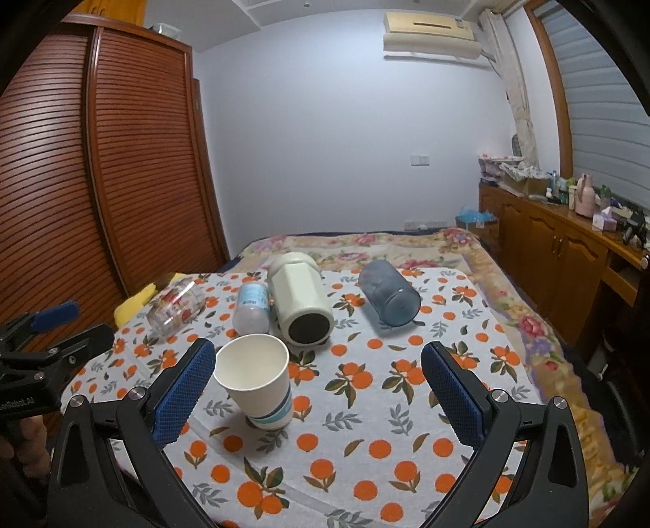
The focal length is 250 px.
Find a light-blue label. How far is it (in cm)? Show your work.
Position in the image: (254, 294)
Edges: (239, 291), (268, 299)
Size in the image = √((268 − 239)² + (299 − 291)²) = 30 px
True size ≈ 4.7 cm
Depth = focal length × true size ÷ size in the image = 250 × 4.7 ÷ 30 = 39.2 cm
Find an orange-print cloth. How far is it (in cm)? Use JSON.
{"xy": [369, 451], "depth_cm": 18.4}
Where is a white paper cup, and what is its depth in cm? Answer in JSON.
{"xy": [251, 367], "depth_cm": 22.8}
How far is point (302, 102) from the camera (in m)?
1.852
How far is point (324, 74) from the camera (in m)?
1.706
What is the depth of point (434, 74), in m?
1.535
